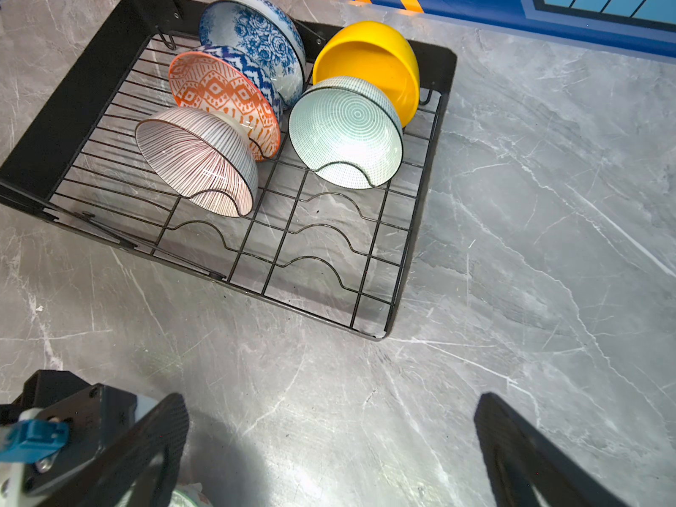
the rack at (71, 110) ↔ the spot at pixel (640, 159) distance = 65.5 centimeters
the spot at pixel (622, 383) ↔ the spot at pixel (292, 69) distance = 44.9 centimeters
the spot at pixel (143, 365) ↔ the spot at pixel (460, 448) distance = 31.1 centimeters
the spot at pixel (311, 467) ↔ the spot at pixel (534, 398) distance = 21.1 centimeters
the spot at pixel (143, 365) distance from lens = 29.0 centimeters
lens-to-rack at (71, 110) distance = 32.4 centimeters
